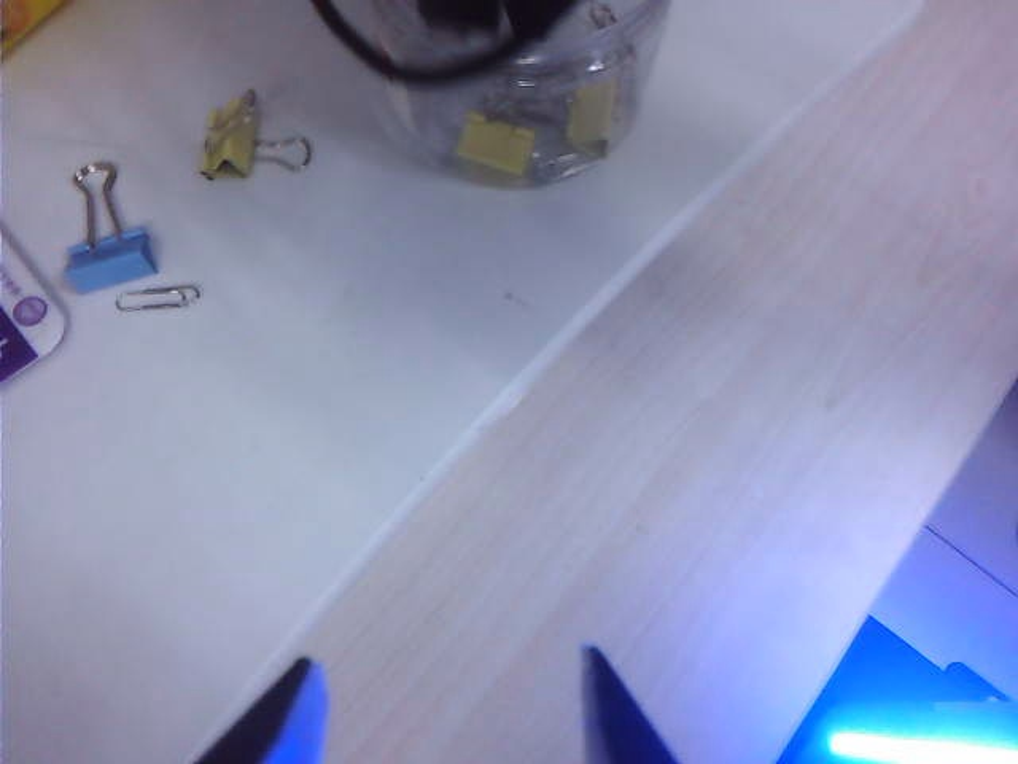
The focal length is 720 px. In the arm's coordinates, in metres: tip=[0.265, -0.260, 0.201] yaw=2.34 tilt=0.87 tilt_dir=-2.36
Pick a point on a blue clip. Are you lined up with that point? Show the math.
Blue clip: at (110, 258)
Going straight down, the gripper lands at: (496, 666)
Offset right in the image ≈ -0.131 m
Offset up in the image ≈ 0.124 m
Image right, in the arm's axes = (cos(yaw), sin(yaw)) = (cos(2.34), sin(2.34)) = (-0.696, 0.718)
Image up, in the arm's axes = (-sin(yaw), cos(yaw)) = (-0.718, -0.696)
Move = offset right × image right + offset up × image up = -0.131 × (-0.696, 0.718) + 0.124 × (-0.718, -0.696) = (0.002, -0.180) m
Goal = tip + move = (0.265, -0.260) + (0.002, -0.180) = (0.267, -0.440) m
Distance to move = √(0.002² + (-0.180)²) = 0.180 m
Lined up (within 0.02 m)? 0.180 ≥ 0.02, so no
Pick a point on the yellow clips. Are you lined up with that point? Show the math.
Yellow clips: at (495, 147)
Going straight down, the gripper lands at: (496, 666)
Offset right in the image ≈ -0.005 m
Offset up in the image ≈ 0.177 m
Image right, in the arm's axes = (cos(yaw), sin(yaw)) = (cos(2.34), sin(2.34)) = (-0.696, 0.718)
Image up, in the arm's axes = (-sin(yaw), cos(yaw)) = (-0.718, -0.696)
Move = offset right × image right + offset up × image up = -0.005 × (-0.696, 0.718) + 0.177 × (-0.718, -0.696) = (-0.124, -0.127) m
Goal = tip + move = (0.265, -0.260) + (-0.124, -0.127) = (0.141, -0.387) m
Distance to move = √((-0.124)² + (-0.127)²) = 0.177 m
Lined up (within 0.02 m)? 0.177 ≥ 0.02, so no
